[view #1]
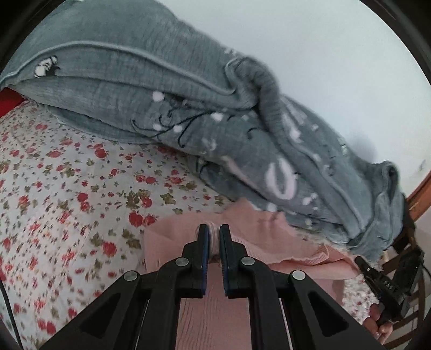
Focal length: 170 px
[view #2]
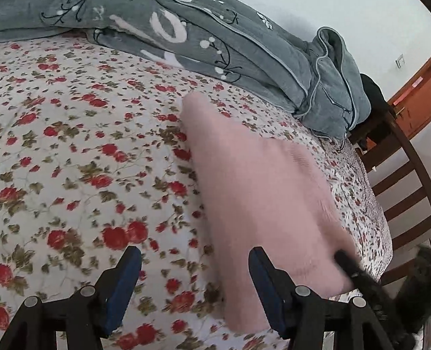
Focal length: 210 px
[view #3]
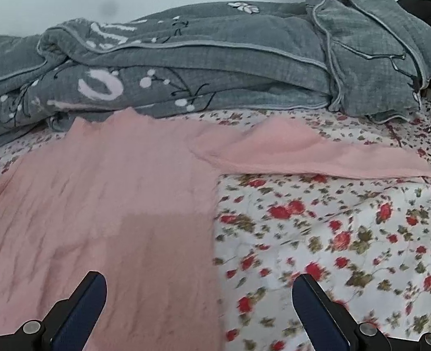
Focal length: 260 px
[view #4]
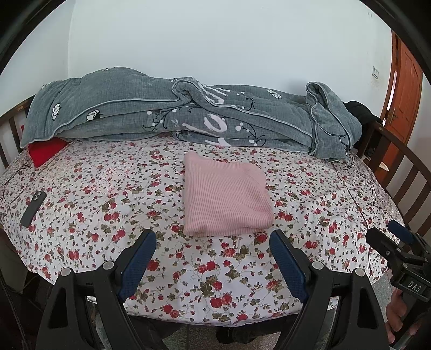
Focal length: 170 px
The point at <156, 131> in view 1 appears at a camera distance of 25.1 cm.
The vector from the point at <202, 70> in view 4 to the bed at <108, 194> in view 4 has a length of 77.6 cm.
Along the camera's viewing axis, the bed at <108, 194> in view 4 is 39.3 cm out.
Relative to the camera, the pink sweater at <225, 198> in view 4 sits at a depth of 34.3 cm.
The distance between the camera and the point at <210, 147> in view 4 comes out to 63.7 cm.
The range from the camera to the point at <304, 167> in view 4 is 59.6 cm.
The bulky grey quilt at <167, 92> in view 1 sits 22.4 cm from the camera.
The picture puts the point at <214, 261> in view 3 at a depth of 21.4 cm.
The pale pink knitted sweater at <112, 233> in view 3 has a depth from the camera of 24.3 cm.
